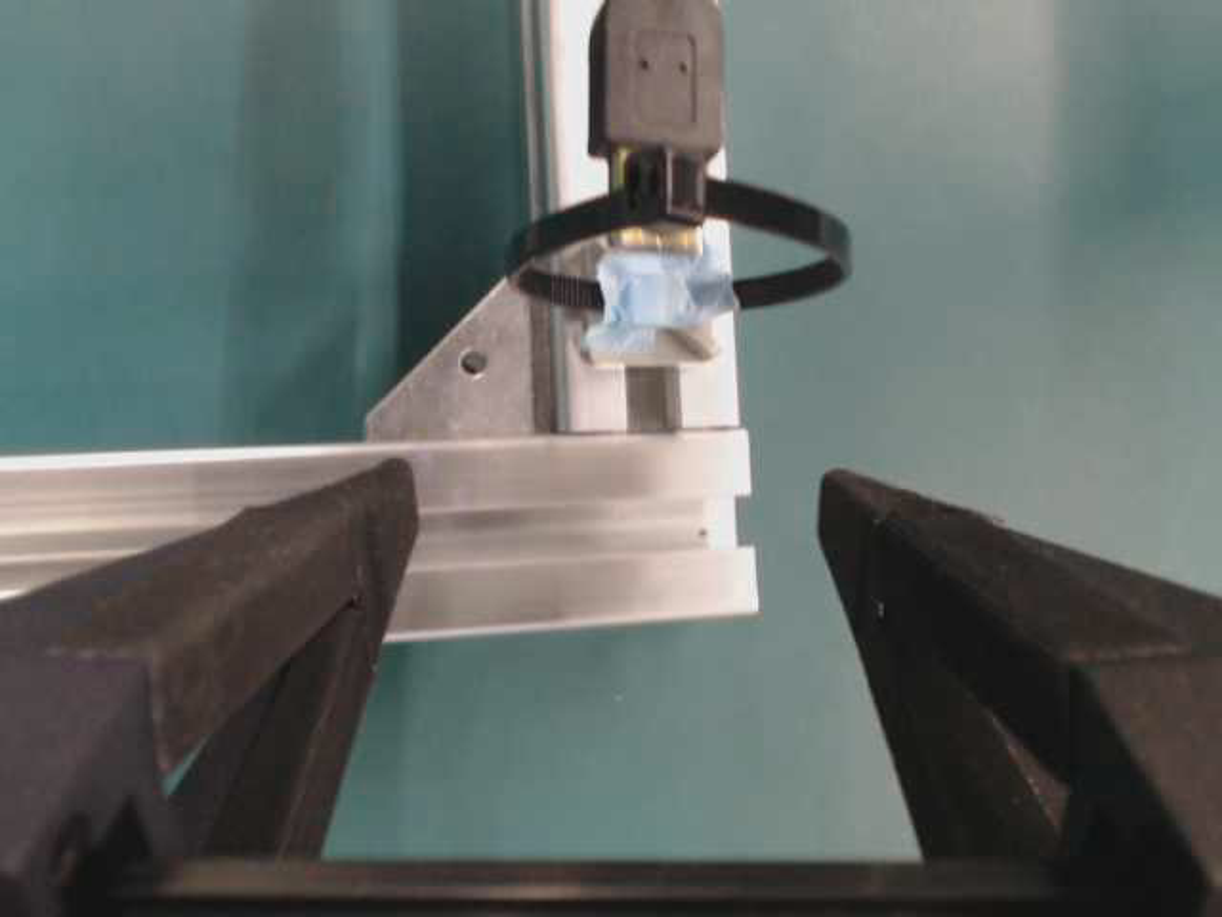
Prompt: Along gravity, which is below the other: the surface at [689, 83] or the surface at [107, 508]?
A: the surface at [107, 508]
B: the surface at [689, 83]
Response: A

